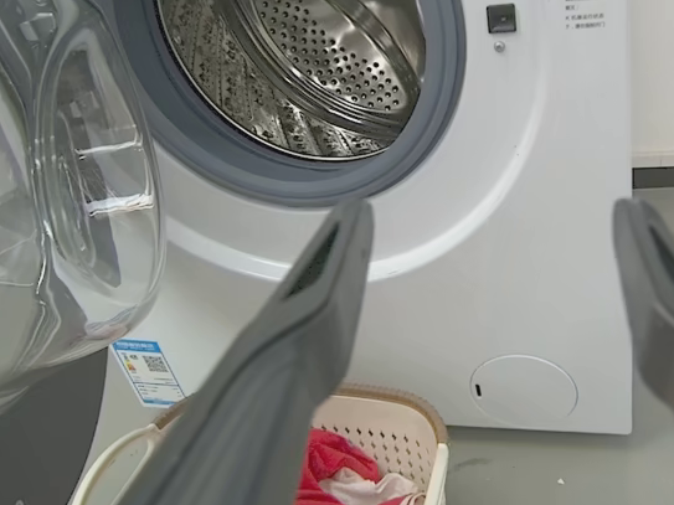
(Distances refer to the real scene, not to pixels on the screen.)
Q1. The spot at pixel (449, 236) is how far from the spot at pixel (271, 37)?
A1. 53.4 cm or so.

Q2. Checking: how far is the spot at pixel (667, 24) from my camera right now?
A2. It's about 88.9 cm away.

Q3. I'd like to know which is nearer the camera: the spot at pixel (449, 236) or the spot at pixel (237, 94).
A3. The spot at pixel (449, 236) is in front.

